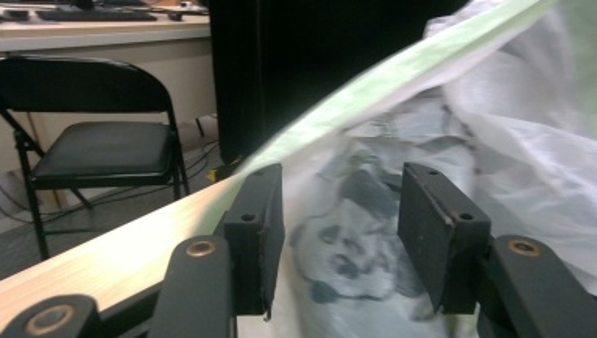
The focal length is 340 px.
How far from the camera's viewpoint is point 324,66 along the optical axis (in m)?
1.489

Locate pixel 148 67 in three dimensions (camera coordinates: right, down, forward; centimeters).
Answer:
(-65.1, -44.2, 149.3)

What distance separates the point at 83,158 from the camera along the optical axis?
109.7 cm

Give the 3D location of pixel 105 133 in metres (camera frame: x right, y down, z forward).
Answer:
(-0.703, -0.130, 1.251)

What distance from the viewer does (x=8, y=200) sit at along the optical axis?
150.0 cm

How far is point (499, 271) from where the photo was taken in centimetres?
6.3

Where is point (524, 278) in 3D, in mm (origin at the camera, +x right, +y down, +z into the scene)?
(41, 20, 59)

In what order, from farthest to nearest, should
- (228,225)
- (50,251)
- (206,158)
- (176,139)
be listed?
1. (206,158)
2. (50,251)
3. (176,139)
4. (228,225)

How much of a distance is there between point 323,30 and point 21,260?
4.789ft

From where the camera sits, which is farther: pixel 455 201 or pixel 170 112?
pixel 170 112

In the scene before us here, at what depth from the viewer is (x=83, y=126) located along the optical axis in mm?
1277

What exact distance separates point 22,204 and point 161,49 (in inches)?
35.38

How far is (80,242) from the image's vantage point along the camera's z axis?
53.50 inches

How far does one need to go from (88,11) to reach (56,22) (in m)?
0.163

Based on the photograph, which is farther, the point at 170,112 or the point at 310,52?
the point at 310,52

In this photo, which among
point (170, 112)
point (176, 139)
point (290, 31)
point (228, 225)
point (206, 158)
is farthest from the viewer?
point (206, 158)

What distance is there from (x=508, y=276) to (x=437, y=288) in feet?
0.077

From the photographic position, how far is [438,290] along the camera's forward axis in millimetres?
79

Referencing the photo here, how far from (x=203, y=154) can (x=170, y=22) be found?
77.6cm

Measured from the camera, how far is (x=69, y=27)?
4.055ft

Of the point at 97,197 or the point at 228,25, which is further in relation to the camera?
the point at 97,197

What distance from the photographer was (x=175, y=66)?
158.4 cm

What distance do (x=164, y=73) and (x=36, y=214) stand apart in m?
0.767
